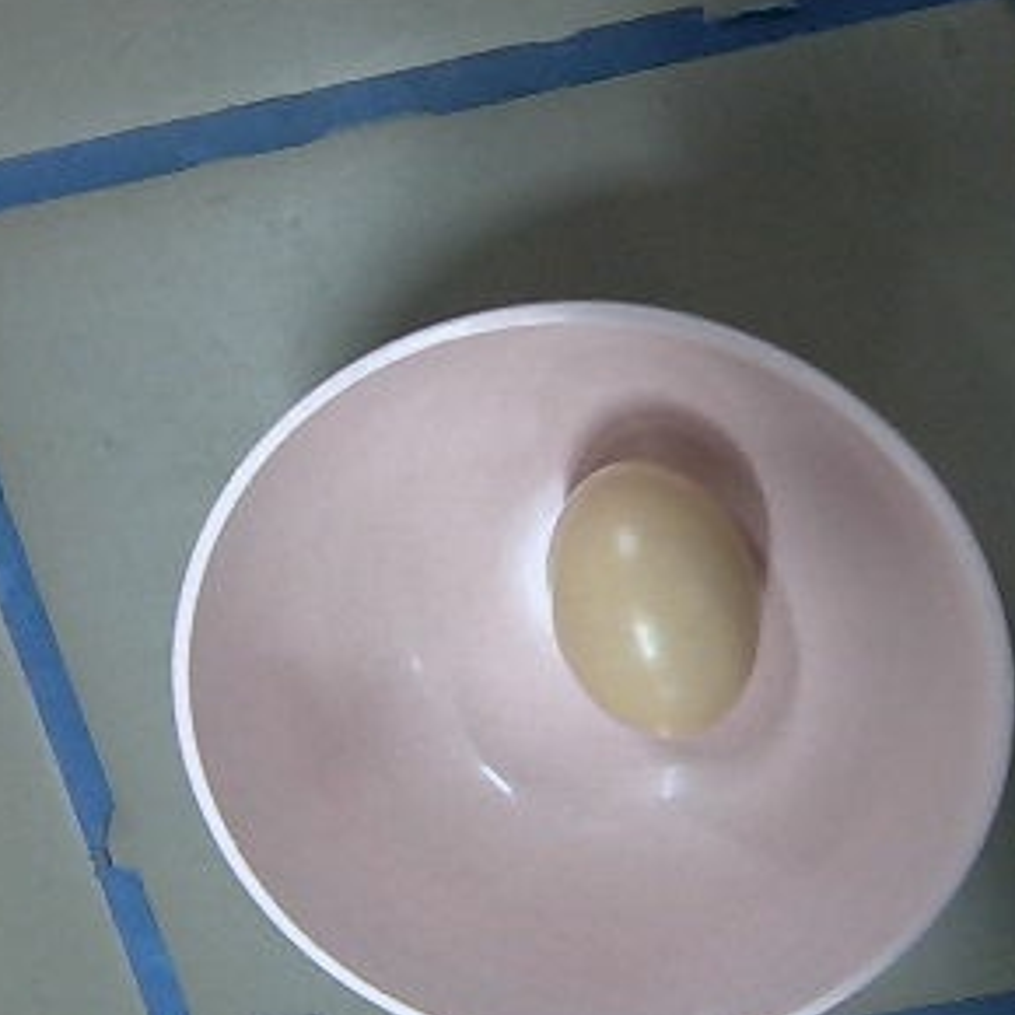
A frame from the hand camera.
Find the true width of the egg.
It measures about 4.1 centimeters.
